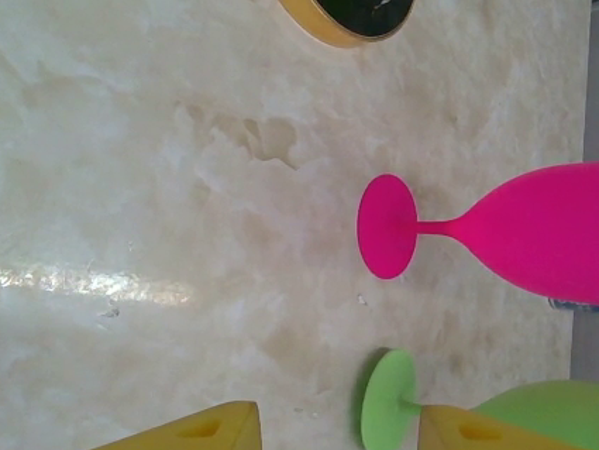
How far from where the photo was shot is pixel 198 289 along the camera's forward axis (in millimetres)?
277

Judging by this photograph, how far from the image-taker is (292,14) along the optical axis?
1.058ft

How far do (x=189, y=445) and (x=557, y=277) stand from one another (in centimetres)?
26.2

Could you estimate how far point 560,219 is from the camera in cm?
28.1

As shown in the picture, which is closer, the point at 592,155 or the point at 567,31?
the point at 567,31

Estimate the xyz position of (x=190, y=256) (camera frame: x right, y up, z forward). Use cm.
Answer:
(-5.2, -1.5, 27.3)

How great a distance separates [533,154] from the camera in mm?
613

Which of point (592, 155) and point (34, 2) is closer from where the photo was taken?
point (34, 2)

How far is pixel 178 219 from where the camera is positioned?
0.881ft

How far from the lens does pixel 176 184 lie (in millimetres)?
268

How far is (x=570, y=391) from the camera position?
298 millimetres

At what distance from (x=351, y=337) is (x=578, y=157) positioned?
538 millimetres

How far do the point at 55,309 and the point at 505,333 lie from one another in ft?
1.502

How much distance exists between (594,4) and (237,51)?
0.781 metres

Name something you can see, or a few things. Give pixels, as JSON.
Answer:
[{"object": "pink glass", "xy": [529, 232]}, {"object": "standing green glass", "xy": [572, 418]}]

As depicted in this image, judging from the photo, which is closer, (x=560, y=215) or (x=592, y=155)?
(x=560, y=215)

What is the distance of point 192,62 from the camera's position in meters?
0.274

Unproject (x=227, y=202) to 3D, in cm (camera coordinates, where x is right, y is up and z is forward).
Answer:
(-3.7, 1.2, 29.0)
